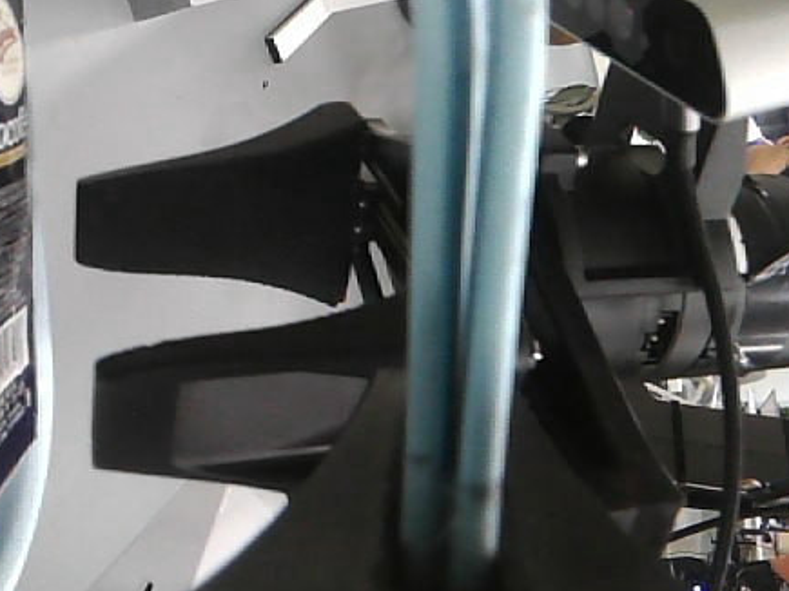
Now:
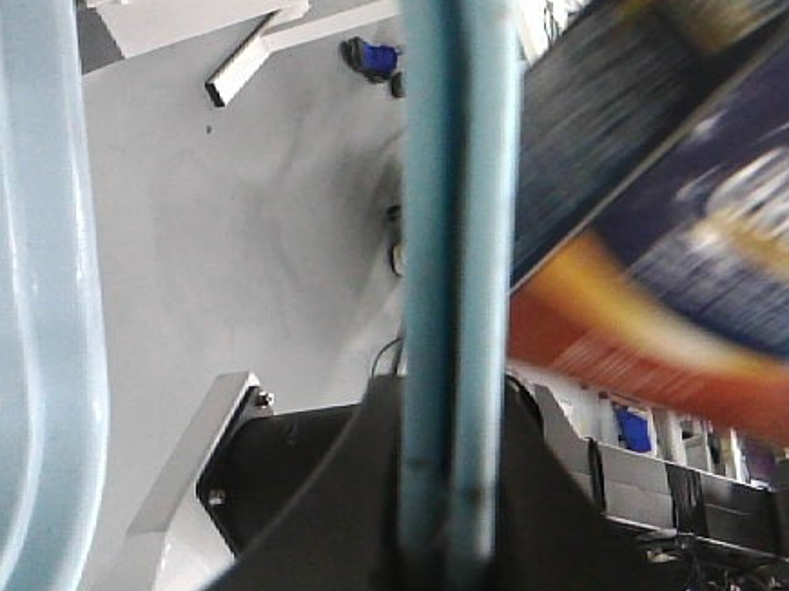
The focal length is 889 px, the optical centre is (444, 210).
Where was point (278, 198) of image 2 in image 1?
hidden
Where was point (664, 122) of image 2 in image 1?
moved
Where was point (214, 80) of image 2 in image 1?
[274, 36]
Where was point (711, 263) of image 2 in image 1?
moved
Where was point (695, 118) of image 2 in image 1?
moved
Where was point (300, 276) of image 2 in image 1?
hidden
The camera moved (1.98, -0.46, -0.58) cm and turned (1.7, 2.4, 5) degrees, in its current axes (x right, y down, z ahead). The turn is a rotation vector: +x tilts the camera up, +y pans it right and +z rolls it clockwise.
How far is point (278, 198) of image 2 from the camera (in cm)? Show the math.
In image 1: hidden, so can't triangulate
Depth by eye ≈ 202.0 cm
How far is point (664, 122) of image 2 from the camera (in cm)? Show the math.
In image 1: it moved, so can't triangulate
Depth by eye ≈ 17.1 cm
